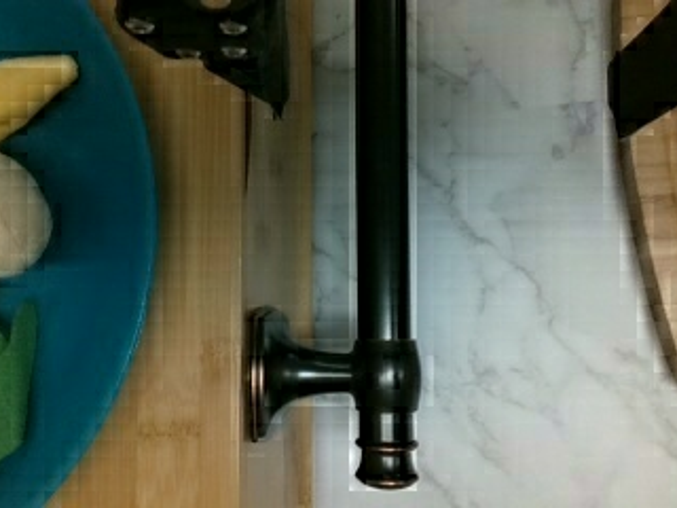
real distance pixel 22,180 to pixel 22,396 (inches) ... 3
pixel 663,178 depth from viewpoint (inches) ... 12
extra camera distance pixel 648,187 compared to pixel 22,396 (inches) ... 4
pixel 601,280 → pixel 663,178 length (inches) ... 2
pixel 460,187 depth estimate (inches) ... 14
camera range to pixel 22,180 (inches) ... 8
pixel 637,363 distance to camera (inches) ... 13
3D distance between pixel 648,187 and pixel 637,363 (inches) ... 3
